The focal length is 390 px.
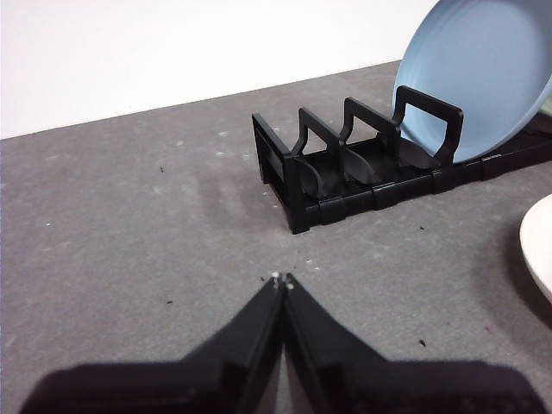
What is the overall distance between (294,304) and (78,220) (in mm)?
388

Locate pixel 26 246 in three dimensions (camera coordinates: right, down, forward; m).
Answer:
(-0.254, 0.038, 0.390)

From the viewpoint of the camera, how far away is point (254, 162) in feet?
1.644

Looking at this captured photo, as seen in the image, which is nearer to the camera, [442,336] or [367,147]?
[442,336]

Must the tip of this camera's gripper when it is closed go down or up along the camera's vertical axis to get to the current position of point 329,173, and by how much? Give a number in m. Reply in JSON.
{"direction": "up", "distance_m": 0.061}

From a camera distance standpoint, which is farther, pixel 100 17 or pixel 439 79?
pixel 100 17

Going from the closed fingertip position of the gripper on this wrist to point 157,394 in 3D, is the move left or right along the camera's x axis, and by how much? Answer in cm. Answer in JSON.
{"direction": "left", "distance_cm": 1.6}

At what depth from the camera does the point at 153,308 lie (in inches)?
11.74

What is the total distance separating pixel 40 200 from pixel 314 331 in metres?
0.488

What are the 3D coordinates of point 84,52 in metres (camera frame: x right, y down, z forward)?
(-0.340, -0.267, 0.675)

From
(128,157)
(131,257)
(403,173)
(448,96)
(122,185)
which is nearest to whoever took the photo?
(131,257)

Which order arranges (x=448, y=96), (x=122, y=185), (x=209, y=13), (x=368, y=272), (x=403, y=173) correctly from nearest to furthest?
(x=368, y=272), (x=403, y=173), (x=448, y=96), (x=122, y=185), (x=209, y=13)

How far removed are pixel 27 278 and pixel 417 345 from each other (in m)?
0.327

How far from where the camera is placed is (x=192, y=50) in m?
0.724

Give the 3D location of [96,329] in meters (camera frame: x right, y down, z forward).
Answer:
(-0.136, 0.089, 0.286)

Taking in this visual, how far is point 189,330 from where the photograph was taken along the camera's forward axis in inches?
10.88

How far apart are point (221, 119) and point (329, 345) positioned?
23.84 inches

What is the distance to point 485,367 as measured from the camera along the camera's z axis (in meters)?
0.056

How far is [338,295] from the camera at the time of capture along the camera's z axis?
290 mm

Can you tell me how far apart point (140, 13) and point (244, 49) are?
0.622 feet

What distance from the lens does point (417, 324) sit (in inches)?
10.23

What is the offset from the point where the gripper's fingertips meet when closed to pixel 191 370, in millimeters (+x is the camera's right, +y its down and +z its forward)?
(-13, -4, -77)

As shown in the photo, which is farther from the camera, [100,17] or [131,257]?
[100,17]

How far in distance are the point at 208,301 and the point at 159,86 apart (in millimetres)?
559

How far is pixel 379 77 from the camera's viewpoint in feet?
2.483

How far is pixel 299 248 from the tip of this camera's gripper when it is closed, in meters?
0.209

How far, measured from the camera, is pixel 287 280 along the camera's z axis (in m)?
0.128
